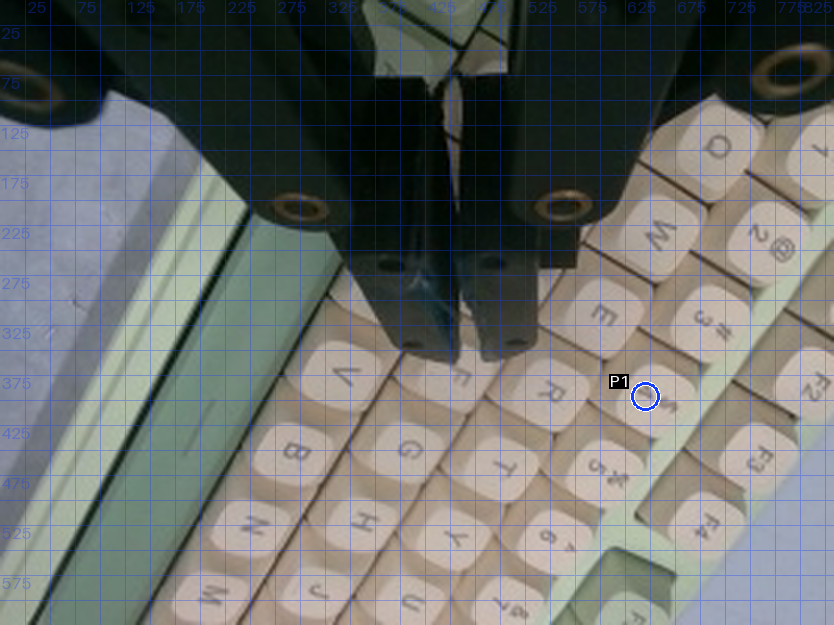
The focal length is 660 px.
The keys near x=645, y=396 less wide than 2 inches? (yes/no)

yes

